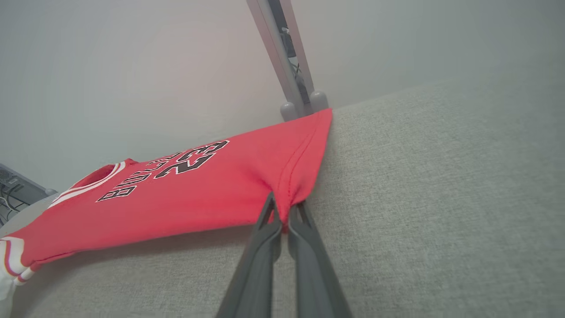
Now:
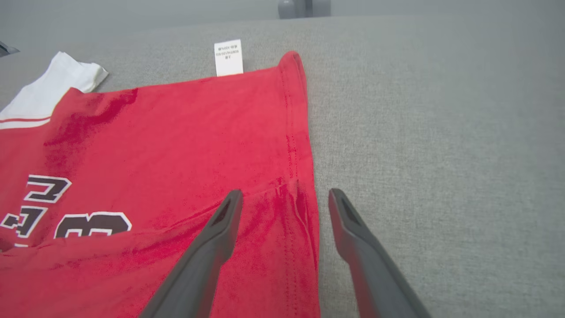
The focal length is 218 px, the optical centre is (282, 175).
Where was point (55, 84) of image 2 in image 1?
hidden
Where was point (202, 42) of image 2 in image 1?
hidden
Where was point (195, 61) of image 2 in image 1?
hidden
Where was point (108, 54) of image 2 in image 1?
hidden
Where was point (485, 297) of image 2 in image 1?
out of view
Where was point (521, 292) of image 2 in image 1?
out of view
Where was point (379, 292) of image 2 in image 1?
on the gripper
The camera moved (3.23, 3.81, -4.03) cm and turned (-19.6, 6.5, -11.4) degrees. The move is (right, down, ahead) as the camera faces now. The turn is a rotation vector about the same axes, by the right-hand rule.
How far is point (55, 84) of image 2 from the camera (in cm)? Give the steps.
Same point in image 1: hidden, so can't triangulate
Depth by eye ≈ 26.6 cm
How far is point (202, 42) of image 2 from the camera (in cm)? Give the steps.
Same point in image 1: hidden, so can't triangulate
Depth by eye ≈ 26.4 cm
